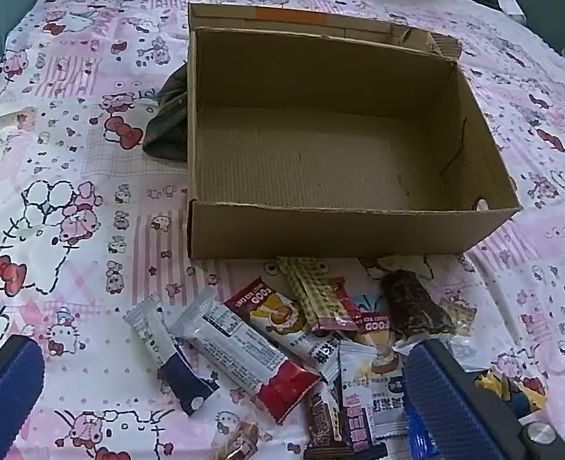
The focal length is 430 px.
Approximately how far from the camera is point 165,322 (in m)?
0.30

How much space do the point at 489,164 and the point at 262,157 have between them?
22.4cm

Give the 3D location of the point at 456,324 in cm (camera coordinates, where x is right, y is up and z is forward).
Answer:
(15.4, -8.2, 34.6)

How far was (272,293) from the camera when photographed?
323 millimetres

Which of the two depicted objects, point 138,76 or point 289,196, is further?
point 138,76

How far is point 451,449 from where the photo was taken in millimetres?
86

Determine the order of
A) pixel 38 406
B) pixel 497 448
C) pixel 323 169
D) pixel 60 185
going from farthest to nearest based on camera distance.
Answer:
pixel 323 169 > pixel 60 185 > pixel 38 406 > pixel 497 448

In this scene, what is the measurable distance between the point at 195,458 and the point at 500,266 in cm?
33.6

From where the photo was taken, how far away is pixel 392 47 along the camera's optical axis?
38.7 centimetres

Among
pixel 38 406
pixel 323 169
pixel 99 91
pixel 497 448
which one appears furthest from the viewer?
pixel 99 91

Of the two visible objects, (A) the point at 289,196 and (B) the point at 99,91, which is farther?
(B) the point at 99,91

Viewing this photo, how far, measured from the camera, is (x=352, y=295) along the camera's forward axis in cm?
35.5

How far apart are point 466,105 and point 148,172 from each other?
1.093 ft

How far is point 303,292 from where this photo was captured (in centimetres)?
32.1

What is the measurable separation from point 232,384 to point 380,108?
0.34 metres

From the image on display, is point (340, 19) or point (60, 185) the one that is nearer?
point (60, 185)

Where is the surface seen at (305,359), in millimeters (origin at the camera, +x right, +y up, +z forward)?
(17, -90, 289)

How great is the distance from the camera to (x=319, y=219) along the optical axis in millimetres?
300

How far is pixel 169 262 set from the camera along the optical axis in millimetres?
344

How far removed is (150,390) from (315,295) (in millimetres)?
138

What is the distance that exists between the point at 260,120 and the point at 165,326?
24.0cm

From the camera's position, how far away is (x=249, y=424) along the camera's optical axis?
257 millimetres

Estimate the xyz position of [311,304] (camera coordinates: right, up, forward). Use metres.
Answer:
(0.022, -0.054, 0.309)
